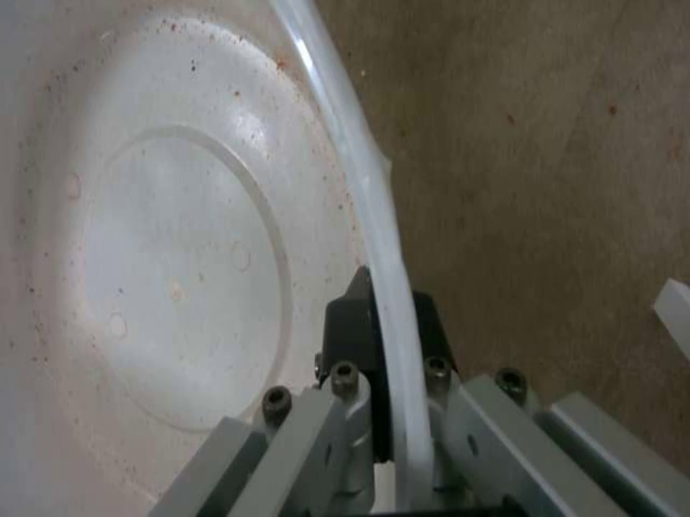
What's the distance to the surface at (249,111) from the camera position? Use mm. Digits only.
169
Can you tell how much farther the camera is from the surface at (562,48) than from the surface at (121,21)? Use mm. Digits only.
416
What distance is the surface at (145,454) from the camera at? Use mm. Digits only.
206
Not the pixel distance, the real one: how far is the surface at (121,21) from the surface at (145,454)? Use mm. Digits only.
178
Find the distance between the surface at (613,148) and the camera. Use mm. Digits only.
597
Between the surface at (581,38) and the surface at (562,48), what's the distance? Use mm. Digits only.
29
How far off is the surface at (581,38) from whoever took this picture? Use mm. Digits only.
575
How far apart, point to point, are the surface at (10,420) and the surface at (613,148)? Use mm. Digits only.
789
